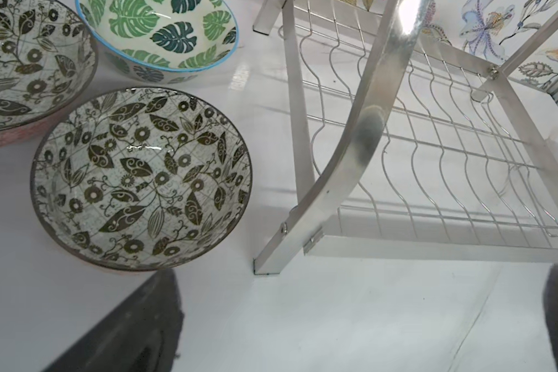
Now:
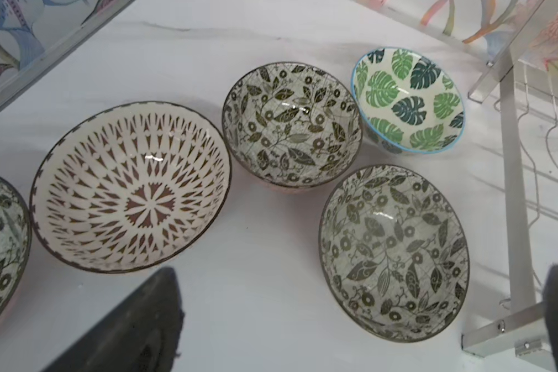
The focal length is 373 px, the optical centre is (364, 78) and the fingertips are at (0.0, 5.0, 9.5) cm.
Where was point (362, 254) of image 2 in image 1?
[122, 201]
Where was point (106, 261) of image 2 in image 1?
out of view
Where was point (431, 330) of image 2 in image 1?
[211, 242]
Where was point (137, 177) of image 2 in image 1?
out of view
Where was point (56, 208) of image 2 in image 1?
out of view
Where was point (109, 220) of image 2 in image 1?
out of view
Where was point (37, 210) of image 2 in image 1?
out of view
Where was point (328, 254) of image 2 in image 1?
[61, 210]
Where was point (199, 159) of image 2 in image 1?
out of view
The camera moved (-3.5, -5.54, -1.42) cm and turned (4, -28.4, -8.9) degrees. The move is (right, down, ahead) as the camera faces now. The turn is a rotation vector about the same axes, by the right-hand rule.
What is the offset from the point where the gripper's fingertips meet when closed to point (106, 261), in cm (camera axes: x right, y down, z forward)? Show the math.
Match in image 1: out of view, so can't triangulate
Depth by eye ≈ 23.0 cm
Right of the camera ≈ -15.9 cm
Down from the camera ≈ 10.6 cm
Offset = (right, down, depth) - fingertips = (-15.9, 10.6, 23.0) - (0.0, 5.0, 9.5) = (-15.9, 5.6, 13.5) cm
Is that point where the fingertips would close? no
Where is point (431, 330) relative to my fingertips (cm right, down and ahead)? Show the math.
Match in image 1: (211, 242)
Lens distortion: small, but non-square pixels can throw off triangulation
Depth by eye ≈ 24.6 cm
Right of the camera ≈ 4.5 cm
Down from the camera ≈ 15.6 cm
Offset = (right, down, depth) - fingertips = (4.5, 15.6, 24.6) - (0.0, 5.0, 9.5) = (4.5, 10.6, 15.1) cm
Is that point where the fingertips would close? no
